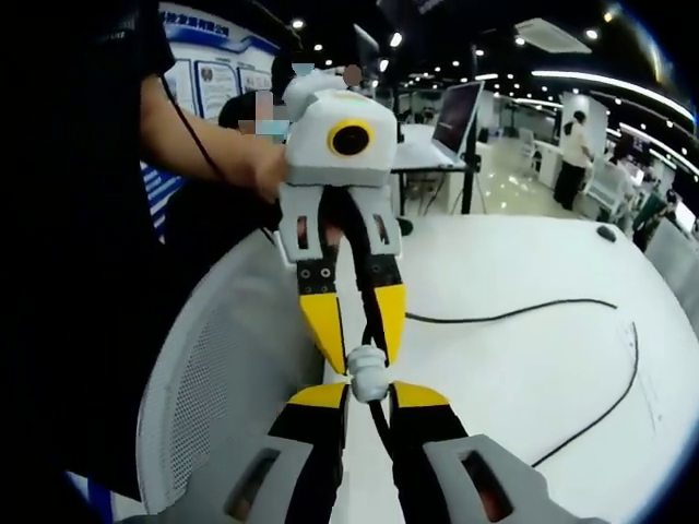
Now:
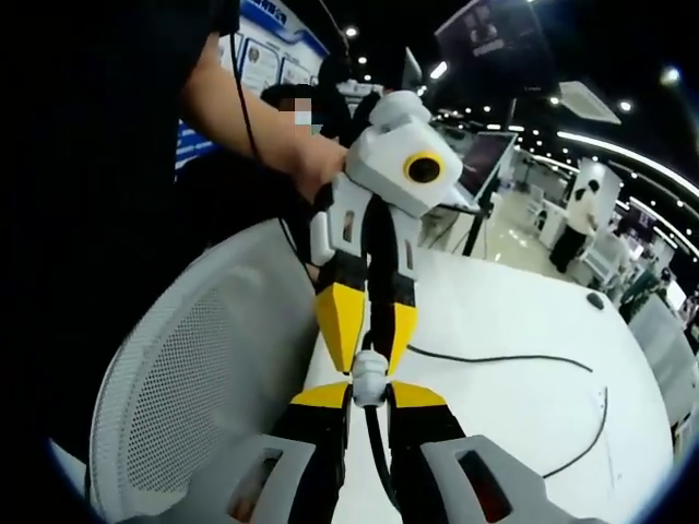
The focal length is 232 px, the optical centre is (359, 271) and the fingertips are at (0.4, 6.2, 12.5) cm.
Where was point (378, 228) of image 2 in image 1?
[343, 214]
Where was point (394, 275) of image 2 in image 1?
[368, 258]
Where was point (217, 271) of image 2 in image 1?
[218, 291]
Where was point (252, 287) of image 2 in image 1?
[256, 293]
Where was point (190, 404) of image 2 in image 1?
[222, 412]
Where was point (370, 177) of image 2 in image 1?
[308, 172]
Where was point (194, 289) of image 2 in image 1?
[200, 315]
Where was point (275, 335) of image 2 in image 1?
[290, 329]
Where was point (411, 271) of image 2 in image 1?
[388, 246]
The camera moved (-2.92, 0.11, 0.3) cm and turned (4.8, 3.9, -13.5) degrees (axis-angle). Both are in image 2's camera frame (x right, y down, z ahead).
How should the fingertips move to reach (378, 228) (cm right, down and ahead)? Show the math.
Same point in image 1: (343, 214)
Lens distortion: small
With the camera's turn undone = (343, 214) rotated by (-4.8, -3.9, 13.5) degrees = (339, 230)
Disparity in x = 339 - 378 = -39 px
Pixels from centre = 339 - 359 = -20 px
Depth = (focal length * move right - pixels from centre * move ahead) / disparity = (232 * (-2.92) - (-20) * 0.3) / (-39) = (-677.44 - (-6)) / (-39) = -671.44 / (-39) = 17.2 cm
Right of the camera = (x - centre x) * depth / focal length = (378 - 359) * 17.2 / 232 = 1.4 cm
Down from the camera = (y - centre y) * depth / focal length = (228 - 271) * 17.2 / 232 = -3.2 cm
From the fingertips = (right, down, depth) - fingertips = (1.4, -3.2, 17.2) - (0.4, 6.2, 12.5) = (1.0, -9.4, 4.7) cm
Would closing now pinch that exact spot? no
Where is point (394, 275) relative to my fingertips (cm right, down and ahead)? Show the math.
Same point in image 1: (368, 258)
Lens distortion: small
With the camera's turn undone = (368, 258) rotated by (-4.8, -3.9, 13.5) degrees = (353, 278)
Disparity in x = 353 - 394 = -41 px
Pixels from centre = 353 - 359 = -6 px
Depth = (focal length * move right - pixels from centre * move ahead) / disparity = (232 * (-2.92) - (-6) * 0.3) / (-41) = (-677.44 - (-1.8)) / (-41) = -675.64 / (-41) = 16.5 cm
Right of the camera = (x - centre x) * depth / focal length = (394 - 359) * 16.5 / 232 = 2.5 cm
Down from the camera = (y - centre y) * depth / focal length = (275 - 271) * 16.5 / 232 = 0.3 cm
From the fingertips = (right, down, depth) - fingertips = (2.5, 0.3, 16.5) - (0.4, 6.2, 12.5) = (2.1, -5.9, 4.0) cm
Would closing now pinch that exact spot? no
